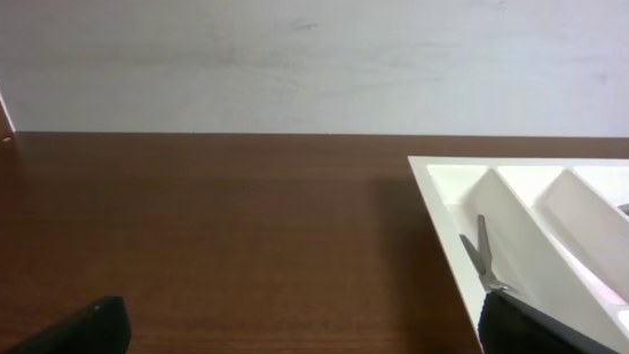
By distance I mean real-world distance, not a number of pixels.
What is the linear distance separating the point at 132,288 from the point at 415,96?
0.477m

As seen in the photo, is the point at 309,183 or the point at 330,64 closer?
the point at 309,183

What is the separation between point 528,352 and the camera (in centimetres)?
7.6

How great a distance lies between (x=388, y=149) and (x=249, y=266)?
0.310m

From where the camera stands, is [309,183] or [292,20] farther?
[292,20]

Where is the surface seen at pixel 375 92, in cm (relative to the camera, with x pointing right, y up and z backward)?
(9.6, 13.4, -59.4)

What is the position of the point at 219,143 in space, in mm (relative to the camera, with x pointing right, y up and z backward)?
(-152, 53, -591)

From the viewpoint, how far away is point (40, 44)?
22.65 inches

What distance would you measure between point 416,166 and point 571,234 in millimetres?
171

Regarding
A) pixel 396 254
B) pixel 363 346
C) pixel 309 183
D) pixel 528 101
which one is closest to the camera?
pixel 363 346

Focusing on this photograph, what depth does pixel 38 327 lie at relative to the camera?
0.287m

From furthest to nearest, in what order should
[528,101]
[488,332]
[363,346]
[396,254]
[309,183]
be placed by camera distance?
1. [528,101]
2. [309,183]
3. [396,254]
4. [363,346]
5. [488,332]

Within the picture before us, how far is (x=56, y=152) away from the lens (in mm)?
566

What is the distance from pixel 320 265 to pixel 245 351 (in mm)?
107

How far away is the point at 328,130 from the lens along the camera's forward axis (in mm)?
626

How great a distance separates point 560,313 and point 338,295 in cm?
17.0

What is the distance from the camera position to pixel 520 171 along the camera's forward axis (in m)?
0.418

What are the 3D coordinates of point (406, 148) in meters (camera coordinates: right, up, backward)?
(0.140, 0.044, -0.575)

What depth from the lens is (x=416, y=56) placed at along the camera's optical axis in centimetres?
56.5

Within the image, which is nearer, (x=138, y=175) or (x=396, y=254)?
(x=396, y=254)

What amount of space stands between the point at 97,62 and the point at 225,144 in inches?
9.60

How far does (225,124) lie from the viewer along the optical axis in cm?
62.8

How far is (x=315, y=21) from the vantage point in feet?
1.794
